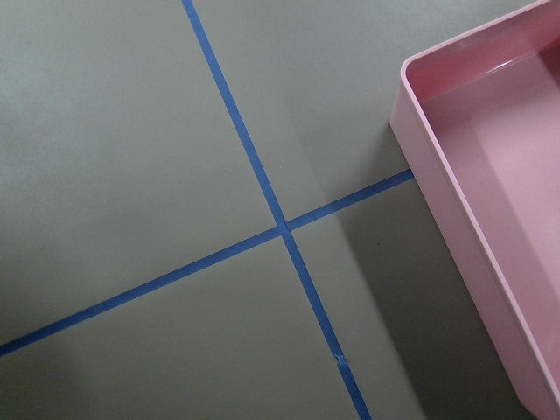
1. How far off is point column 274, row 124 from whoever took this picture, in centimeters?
Point column 274, row 124 sits about 41.4 centimeters away.
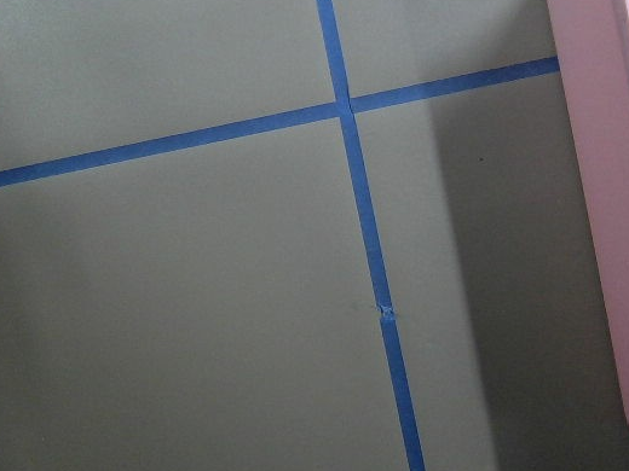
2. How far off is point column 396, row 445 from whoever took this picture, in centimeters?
Point column 396, row 445 sits about 36.3 centimeters away.
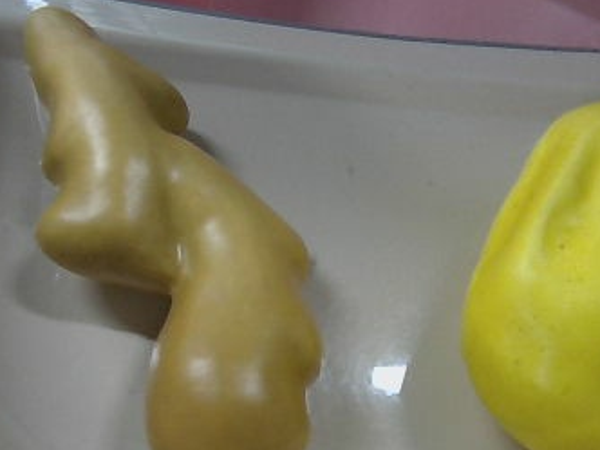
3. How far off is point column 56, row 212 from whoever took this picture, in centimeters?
Point column 56, row 212 sits about 19.4 centimeters away.
